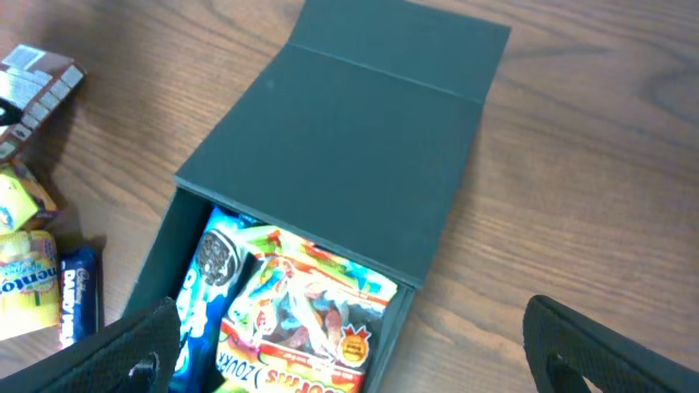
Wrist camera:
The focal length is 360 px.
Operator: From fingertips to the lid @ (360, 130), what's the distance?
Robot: It measures 22.2cm.
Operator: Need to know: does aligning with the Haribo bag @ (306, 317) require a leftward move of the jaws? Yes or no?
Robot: Yes
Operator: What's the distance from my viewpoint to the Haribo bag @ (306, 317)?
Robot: Estimated at 29.6cm.
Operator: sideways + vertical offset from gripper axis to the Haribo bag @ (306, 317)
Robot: It's 3.4cm left and 14.5cm down in the gripper's frame.
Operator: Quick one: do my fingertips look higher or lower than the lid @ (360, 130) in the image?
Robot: The fingertips are lower in the image.
